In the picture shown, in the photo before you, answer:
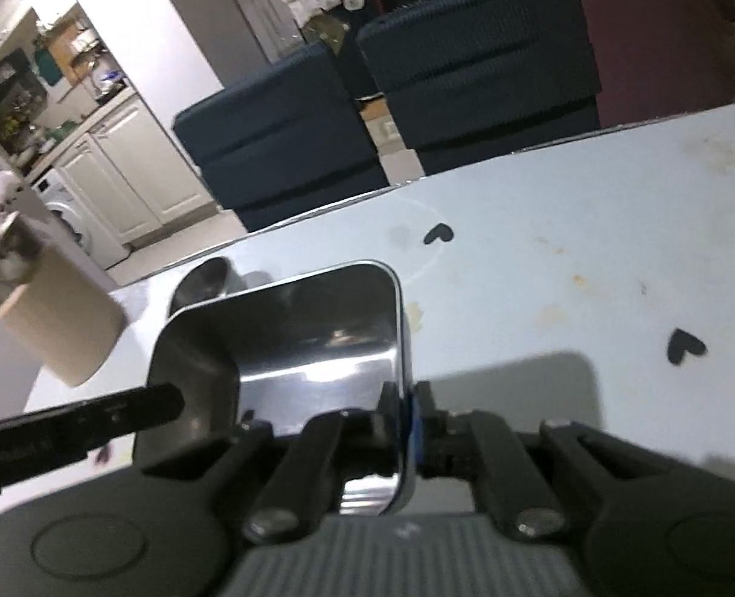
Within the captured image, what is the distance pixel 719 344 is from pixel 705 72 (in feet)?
6.141

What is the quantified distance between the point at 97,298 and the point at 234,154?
465mm

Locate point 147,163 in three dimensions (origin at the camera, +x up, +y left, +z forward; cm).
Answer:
(75.1, 127.2, 227.1)

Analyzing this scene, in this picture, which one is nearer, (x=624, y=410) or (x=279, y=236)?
(x=624, y=410)

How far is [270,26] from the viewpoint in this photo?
6.753ft

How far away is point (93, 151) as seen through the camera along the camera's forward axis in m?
2.199

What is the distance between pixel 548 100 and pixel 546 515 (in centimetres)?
80.5

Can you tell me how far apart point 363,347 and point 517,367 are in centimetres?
14.3

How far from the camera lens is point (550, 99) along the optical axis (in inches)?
27.42

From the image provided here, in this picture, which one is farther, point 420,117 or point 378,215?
point 420,117

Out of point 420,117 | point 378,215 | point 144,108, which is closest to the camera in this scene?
point 378,215

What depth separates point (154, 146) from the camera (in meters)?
2.182

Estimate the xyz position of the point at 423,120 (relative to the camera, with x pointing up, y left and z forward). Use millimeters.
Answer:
(315, -94, 750)

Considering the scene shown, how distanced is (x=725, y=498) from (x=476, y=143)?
32.26 inches

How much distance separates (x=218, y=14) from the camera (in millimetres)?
1844

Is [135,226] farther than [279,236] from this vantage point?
Yes

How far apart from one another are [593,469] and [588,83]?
0.802m

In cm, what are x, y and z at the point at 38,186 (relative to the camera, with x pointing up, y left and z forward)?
(72.1, 221.8, 234.7)

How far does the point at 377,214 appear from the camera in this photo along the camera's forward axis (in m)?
0.455

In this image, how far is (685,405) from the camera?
209mm

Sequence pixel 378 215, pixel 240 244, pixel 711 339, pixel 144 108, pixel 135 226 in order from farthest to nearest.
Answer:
pixel 135 226, pixel 144 108, pixel 240 244, pixel 378 215, pixel 711 339

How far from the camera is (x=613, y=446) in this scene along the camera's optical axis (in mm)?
73

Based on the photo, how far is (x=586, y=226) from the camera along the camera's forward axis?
1.069ft
